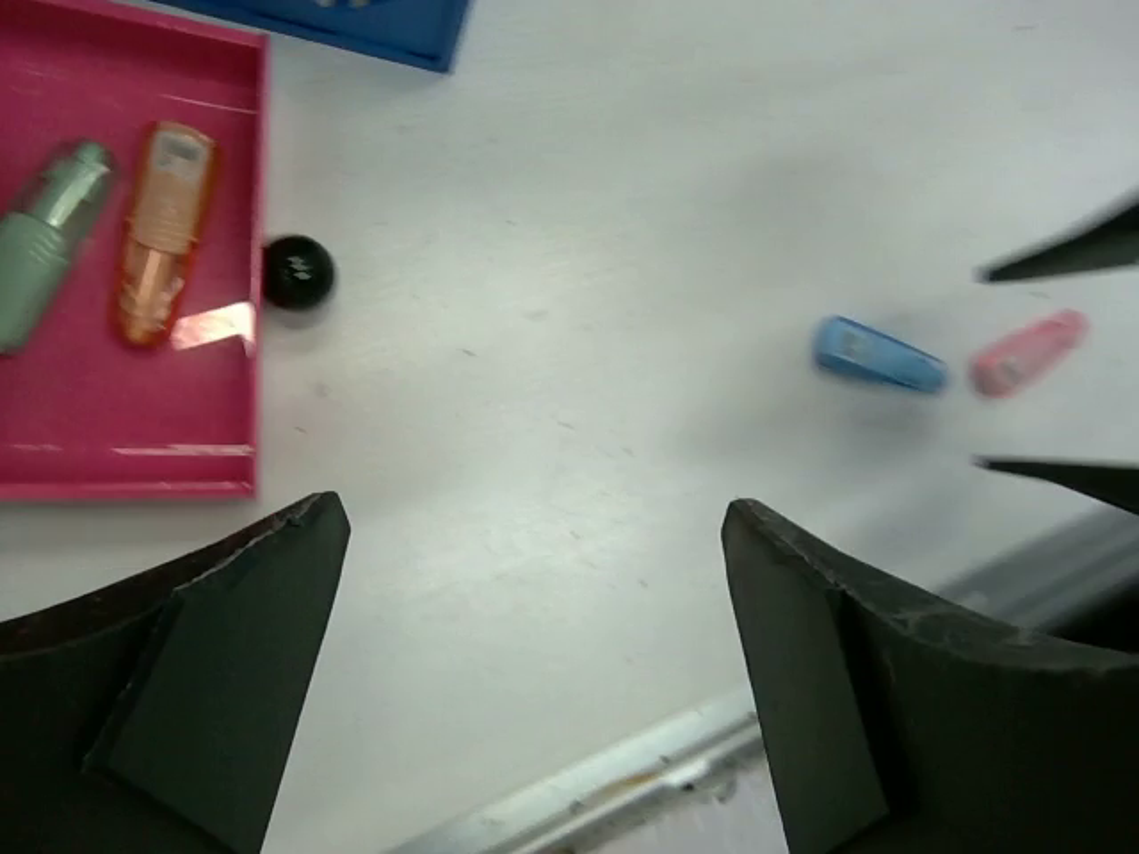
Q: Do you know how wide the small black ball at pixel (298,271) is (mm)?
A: 26 millimeters
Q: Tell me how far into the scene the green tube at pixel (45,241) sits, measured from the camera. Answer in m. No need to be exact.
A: 0.25 meters
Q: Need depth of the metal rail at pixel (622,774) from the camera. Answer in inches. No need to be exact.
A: 13 inches
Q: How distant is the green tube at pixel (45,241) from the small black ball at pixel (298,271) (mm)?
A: 86 millimeters
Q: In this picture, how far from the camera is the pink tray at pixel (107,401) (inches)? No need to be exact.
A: 10 inches
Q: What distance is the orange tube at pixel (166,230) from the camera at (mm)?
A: 259 millimeters
